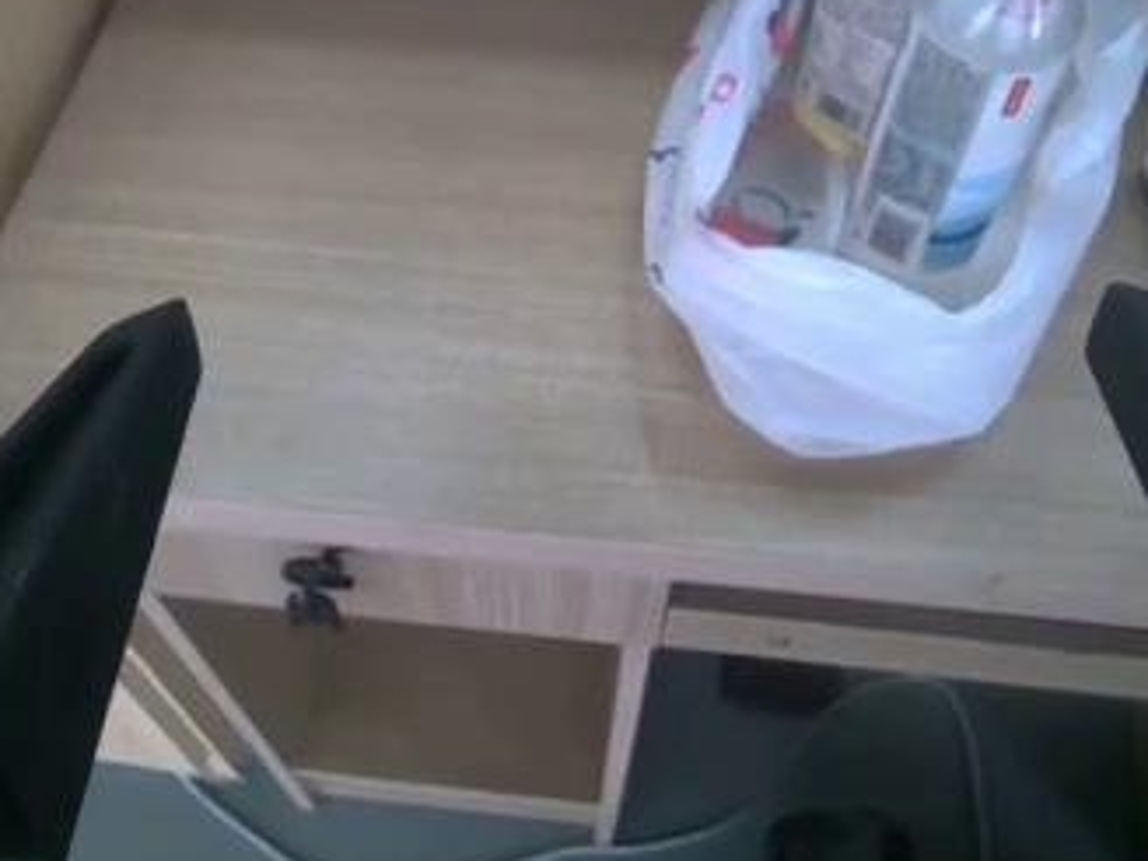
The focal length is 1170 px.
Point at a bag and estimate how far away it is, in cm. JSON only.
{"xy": [862, 372], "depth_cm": 42.5}
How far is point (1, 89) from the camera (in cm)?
56.0
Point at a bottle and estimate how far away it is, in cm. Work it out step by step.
Pixel: (995, 33)
Edges: (907, 44), (1050, 101)
Size in the image = sqrt((1050 - 907)^2 + (101 - 44)^2) = 154 px
Physical size: about 5.3 cm
Distance = focal length * physical size / size in the image = 1170 * 5.3 / 154 = 40.3 cm
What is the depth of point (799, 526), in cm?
45.7
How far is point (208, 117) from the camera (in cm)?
58.1
